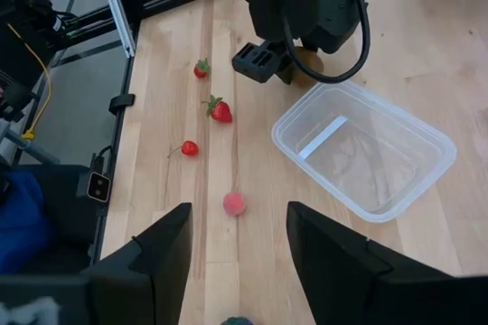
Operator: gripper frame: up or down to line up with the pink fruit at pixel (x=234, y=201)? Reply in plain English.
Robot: The gripper should go down.
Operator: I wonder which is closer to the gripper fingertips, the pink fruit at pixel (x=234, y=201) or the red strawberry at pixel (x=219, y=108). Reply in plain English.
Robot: The answer is the pink fruit.
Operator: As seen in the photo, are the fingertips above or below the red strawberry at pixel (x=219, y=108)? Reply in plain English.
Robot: In the photo, the fingertips are below the red strawberry at pixel (x=219, y=108).
